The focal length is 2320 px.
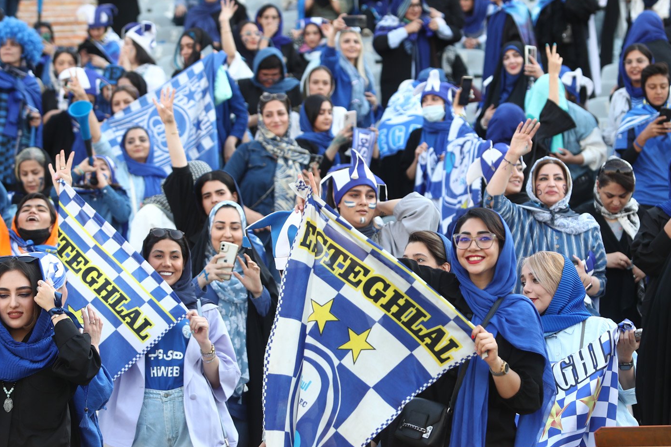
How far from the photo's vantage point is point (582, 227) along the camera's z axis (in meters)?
13.0

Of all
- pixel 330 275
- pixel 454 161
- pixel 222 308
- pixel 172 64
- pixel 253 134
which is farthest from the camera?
pixel 172 64

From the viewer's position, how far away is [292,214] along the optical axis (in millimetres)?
12612

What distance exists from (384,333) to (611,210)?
21.6 feet

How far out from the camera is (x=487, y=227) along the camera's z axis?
861cm

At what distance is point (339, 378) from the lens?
7594 mm

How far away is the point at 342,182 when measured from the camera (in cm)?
1201

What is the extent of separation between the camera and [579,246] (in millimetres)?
12946

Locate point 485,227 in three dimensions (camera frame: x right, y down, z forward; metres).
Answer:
(0.56, 0.01, 8.62)

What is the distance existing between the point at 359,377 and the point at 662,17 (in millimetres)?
16320

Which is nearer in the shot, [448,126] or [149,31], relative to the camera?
[448,126]

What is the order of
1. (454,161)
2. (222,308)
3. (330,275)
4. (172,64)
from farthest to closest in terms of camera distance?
(172,64) → (454,161) → (222,308) → (330,275)

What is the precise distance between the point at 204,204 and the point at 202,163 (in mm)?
1434

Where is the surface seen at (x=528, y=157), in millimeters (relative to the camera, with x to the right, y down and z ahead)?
(1357, -463, 16301)

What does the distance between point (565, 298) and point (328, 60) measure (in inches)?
400

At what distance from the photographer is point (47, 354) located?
29.9 feet

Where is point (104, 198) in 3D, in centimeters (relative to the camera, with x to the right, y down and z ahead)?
(-152, -17, 1536)

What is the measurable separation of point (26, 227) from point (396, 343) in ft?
17.9

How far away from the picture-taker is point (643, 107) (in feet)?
55.0

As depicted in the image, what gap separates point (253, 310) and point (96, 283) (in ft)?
3.44

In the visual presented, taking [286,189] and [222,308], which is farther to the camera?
[286,189]

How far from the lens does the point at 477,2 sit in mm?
24431

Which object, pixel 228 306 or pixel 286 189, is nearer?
pixel 228 306
